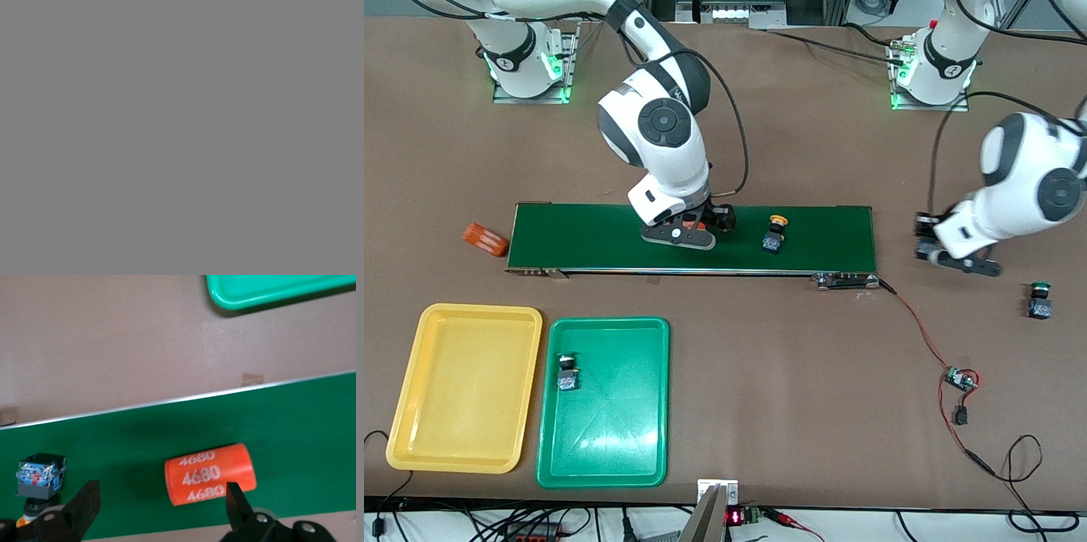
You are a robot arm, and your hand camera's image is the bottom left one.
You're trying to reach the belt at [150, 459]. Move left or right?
Left.

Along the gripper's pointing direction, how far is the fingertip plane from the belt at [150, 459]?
Approx. 75 mm.

